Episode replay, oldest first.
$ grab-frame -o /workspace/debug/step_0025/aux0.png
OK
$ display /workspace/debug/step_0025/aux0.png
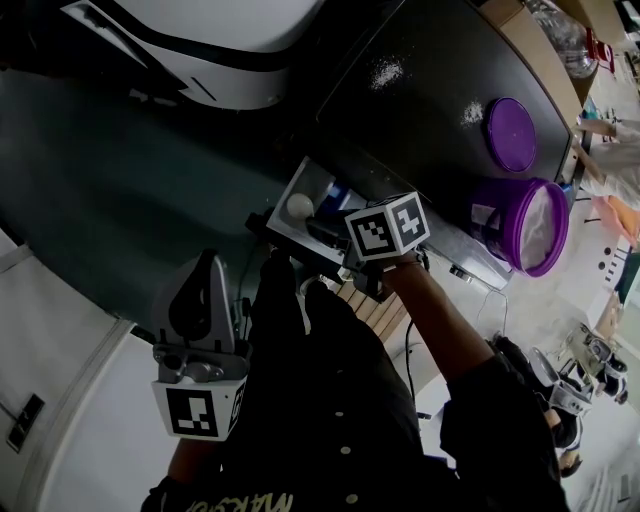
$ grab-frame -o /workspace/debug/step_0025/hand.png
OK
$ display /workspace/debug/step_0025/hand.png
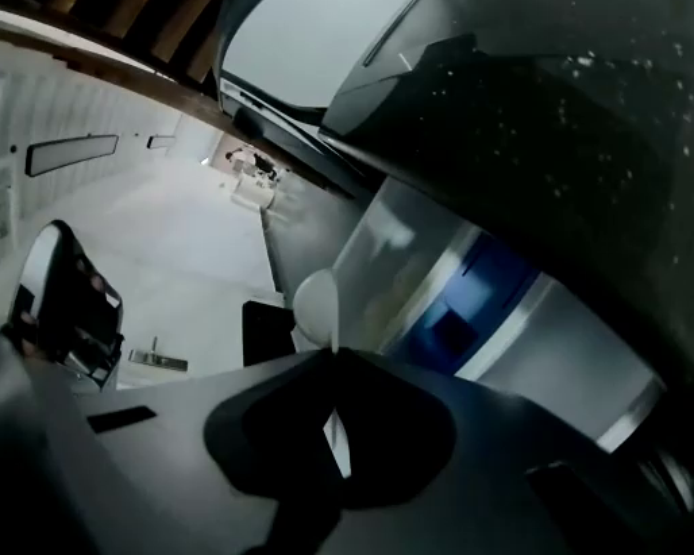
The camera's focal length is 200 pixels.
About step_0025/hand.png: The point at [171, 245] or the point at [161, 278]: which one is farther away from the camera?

point at [171, 245]

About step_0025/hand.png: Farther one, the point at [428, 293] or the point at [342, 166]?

point at [342, 166]

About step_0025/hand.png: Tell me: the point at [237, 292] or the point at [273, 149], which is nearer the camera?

point at [273, 149]

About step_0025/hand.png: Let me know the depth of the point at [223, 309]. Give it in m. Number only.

1.67

